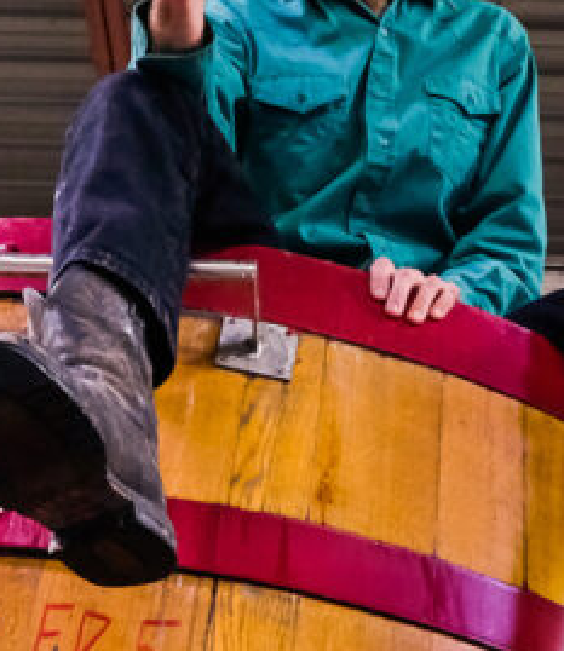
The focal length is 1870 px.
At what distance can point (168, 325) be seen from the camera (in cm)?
304

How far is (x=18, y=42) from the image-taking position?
921 cm

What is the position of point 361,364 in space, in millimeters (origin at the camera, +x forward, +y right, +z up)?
(3320, 142, -69)

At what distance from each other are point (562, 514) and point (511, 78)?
4.67 feet

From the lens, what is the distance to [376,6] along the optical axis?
14.8 ft

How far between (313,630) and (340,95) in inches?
63.2

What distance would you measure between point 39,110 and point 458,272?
228 inches

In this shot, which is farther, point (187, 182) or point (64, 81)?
point (64, 81)

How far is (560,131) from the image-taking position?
922cm

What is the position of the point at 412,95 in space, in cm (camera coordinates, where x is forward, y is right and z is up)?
(422, 29, 51)

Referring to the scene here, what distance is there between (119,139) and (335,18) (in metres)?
1.23

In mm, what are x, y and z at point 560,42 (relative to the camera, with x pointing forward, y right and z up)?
(9009, 1336, 1358)

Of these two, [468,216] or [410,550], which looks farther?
[468,216]

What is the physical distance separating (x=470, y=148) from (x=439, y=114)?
0.11 m

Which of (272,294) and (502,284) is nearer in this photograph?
(272,294)

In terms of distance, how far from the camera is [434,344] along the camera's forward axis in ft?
11.1

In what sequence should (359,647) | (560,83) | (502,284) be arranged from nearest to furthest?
(359,647) < (502,284) < (560,83)

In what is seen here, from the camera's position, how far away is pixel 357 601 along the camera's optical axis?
2.96 m

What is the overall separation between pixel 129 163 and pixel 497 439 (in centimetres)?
81

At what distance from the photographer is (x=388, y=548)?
120 inches

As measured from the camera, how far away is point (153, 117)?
11.1 ft

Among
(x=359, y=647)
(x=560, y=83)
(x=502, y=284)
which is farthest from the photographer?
(x=560, y=83)

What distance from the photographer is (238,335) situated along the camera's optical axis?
3293 mm
